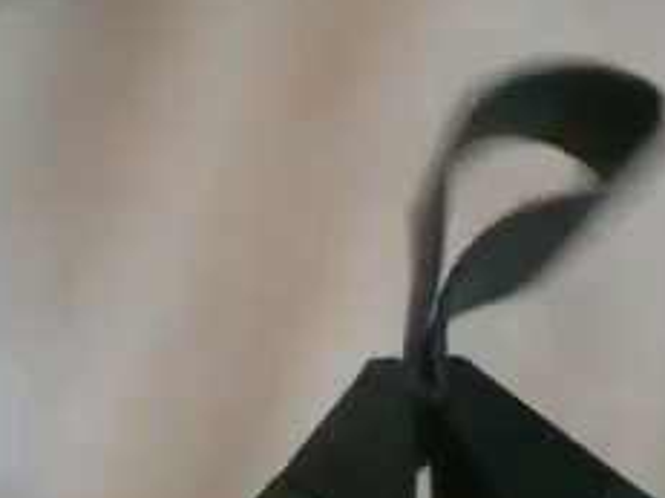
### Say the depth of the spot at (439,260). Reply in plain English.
Roughly 22 cm from the viewpoint.

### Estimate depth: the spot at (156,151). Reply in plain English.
Depth: 22 cm.

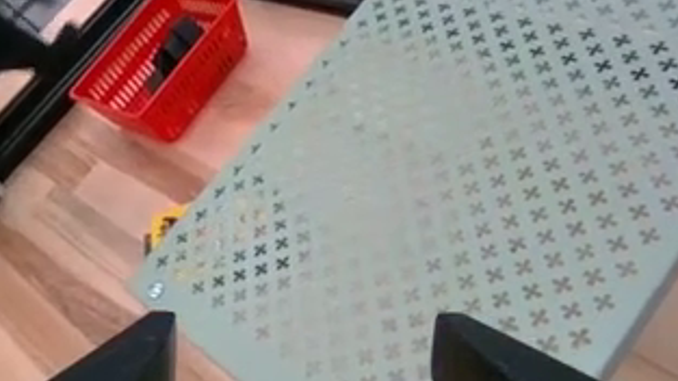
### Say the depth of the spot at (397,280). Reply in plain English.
Roughly 30 cm from the viewpoint.

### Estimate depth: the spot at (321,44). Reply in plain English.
Depth: 64 cm.

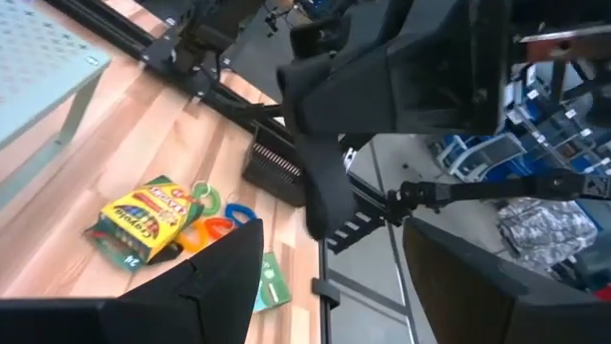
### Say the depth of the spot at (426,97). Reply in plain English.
Roughly 13 cm from the viewpoint.

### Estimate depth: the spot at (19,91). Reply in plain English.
Depth: 25 cm.

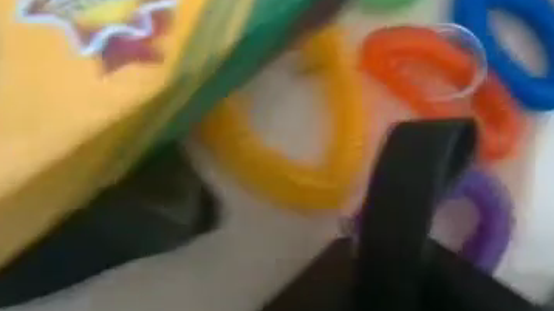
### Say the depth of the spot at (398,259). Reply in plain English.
Roughly 8 cm from the viewpoint.

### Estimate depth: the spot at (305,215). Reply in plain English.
Depth: 12 cm.

